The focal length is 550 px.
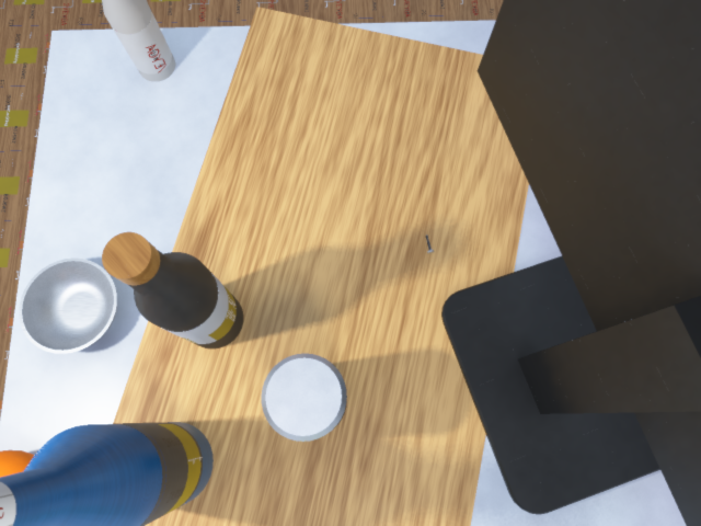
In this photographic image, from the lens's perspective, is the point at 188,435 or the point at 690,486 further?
the point at 188,435

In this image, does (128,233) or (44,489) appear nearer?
(44,489)

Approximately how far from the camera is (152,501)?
0.366 metres

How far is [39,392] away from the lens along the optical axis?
1.777ft

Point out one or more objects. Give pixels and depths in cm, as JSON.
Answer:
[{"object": "bowl", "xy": [68, 306], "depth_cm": 56.1}, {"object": "can", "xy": [303, 397], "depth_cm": 42.2}, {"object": "bottle", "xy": [174, 290], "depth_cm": 39.0}, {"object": "monitor", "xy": [620, 242], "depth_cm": 35.7}]

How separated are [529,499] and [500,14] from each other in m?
0.417

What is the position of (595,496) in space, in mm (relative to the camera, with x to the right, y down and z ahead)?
(230, 219, 519)

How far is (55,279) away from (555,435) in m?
0.513

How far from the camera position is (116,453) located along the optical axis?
33.8cm

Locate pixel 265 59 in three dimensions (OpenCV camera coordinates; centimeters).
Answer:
(-9.9, -23.6, 64.3)

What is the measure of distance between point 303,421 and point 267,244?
0.222m

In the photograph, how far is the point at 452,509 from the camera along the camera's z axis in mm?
515

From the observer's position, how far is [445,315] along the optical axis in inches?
21.79

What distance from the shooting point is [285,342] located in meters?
0.555

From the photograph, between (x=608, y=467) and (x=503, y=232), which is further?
(x=503, y=232)

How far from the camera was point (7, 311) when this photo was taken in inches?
46.66

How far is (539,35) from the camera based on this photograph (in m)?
0.372
